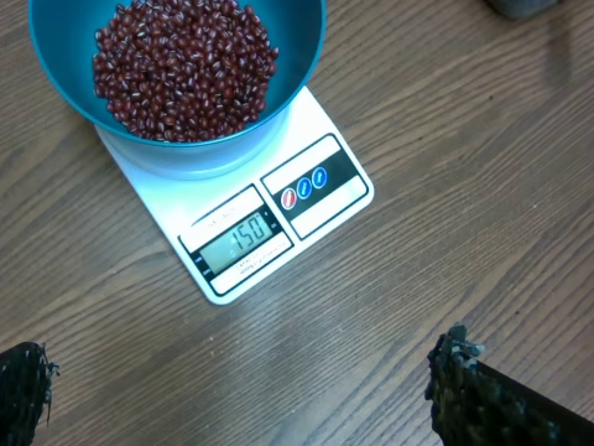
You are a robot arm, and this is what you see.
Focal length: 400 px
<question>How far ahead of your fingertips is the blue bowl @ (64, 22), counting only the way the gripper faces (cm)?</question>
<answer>Around 20.2 cm</answer>
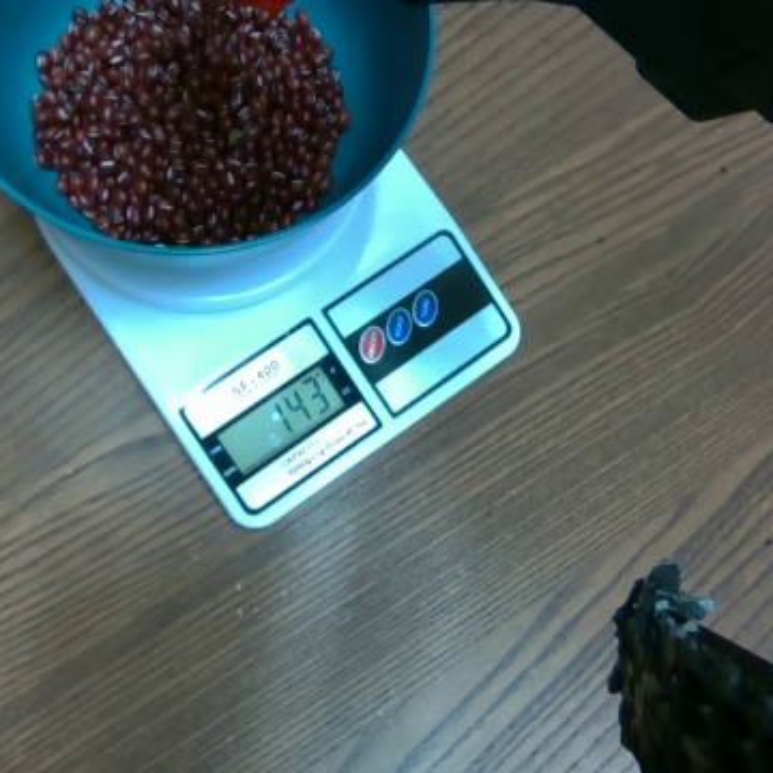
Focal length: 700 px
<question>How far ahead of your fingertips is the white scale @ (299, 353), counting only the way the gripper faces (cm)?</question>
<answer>Around 19.9 cm</answer>
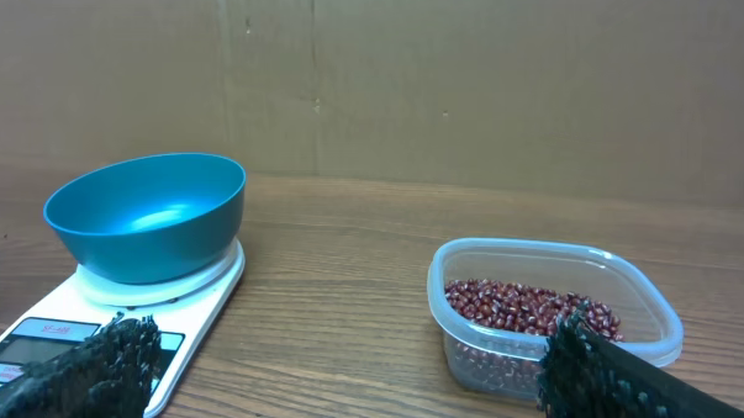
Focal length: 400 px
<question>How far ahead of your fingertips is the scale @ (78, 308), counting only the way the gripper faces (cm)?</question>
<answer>Around 19.0 cm</answer>
